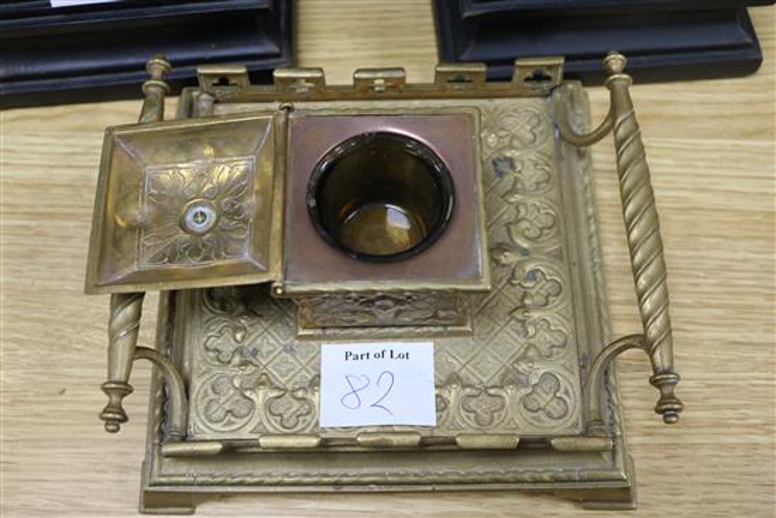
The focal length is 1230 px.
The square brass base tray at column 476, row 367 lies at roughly 54.6 cm from the camera.
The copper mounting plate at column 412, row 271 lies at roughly 50.4 cm from the camera.
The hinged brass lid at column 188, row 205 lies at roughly 53.7 cm from the camera.
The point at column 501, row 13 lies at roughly 61.4 cm from the camera.
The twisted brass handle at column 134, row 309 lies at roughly 51.9 cm from the camera.
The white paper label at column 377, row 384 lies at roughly 54.7 cm from the camera.
